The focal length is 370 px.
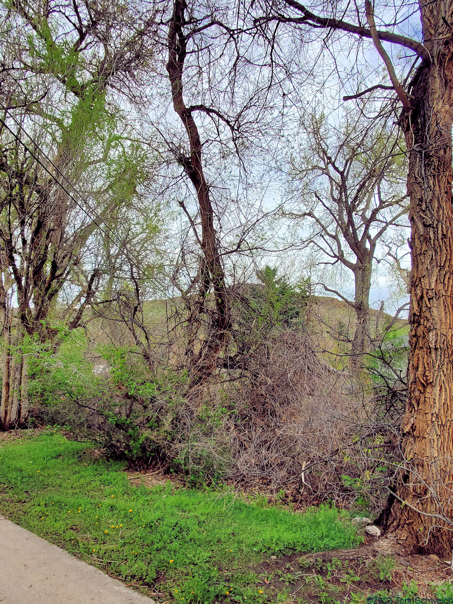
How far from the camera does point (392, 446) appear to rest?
404 cm

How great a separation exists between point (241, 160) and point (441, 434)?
245 inches

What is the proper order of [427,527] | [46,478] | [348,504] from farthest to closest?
1. [46,478]
2. [348,504]
3. [427,527]

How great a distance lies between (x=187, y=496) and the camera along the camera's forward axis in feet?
16.4

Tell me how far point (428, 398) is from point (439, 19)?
3.86m

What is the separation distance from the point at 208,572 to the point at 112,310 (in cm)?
626

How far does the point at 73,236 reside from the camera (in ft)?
30.7

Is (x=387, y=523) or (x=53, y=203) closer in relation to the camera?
(x=387, y=523)

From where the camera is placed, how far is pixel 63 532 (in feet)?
12.9

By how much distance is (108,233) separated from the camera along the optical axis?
960 cm

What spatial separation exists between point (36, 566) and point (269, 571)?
206 cm

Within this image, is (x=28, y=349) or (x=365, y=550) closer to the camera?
(x=365, y=550)

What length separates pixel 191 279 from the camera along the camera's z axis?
741cm

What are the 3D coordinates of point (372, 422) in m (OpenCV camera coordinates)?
(1.76, 1.45, 4.49)

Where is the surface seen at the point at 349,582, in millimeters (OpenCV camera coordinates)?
(976, 2226, 2961)

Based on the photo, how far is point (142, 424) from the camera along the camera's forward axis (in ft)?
19.9

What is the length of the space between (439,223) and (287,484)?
3.79 m

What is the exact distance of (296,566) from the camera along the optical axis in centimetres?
324

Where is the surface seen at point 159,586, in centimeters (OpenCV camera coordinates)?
(-53, 226, 296)

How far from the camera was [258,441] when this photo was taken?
558 centimetres

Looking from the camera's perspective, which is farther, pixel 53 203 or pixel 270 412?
pixel 53 203

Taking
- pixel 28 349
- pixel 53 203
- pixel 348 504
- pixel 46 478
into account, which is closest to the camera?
pixel 348 504

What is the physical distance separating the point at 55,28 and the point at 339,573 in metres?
10.4
